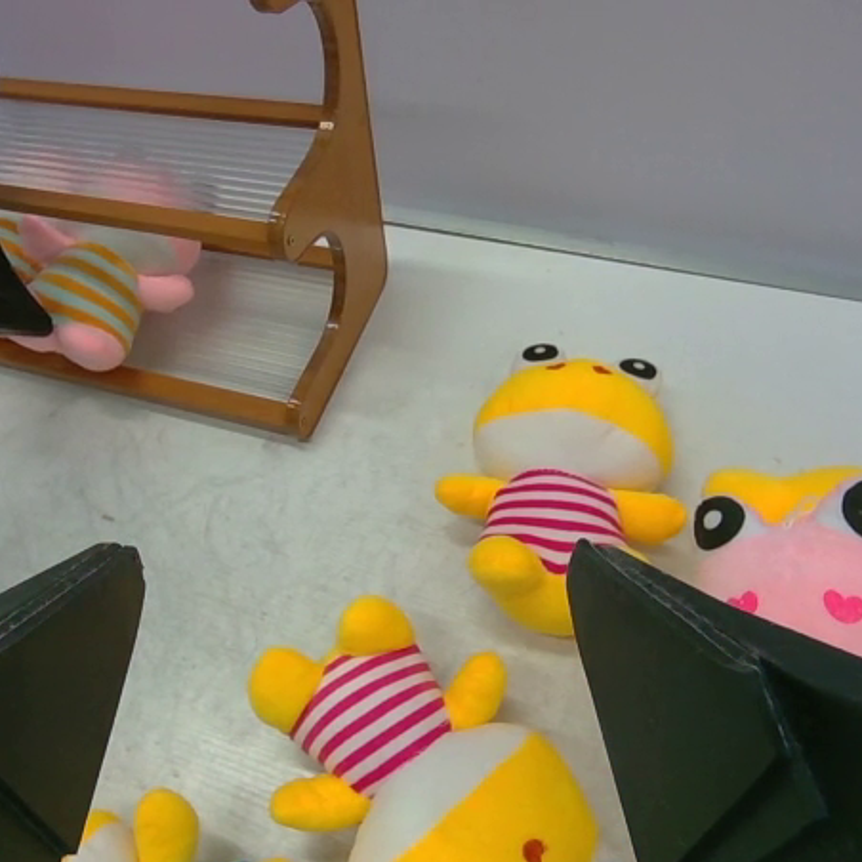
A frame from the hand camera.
Stitching this image onto the right end of a panorama, would the heart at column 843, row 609 sit nearer the stitch line than the far edge?
No.

Panning which way, right or left, would be a mistake if you want the heart centred in the shot?
Left.

Suppose a hand presses on the camera-view right side of the pink toy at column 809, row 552 and shoves it sideways; will the pink toy go away from the gripper or toward the gripper?
Toward the gripper.

If only the right half of the picture were kept, would the pink toy be cropped out?
No.

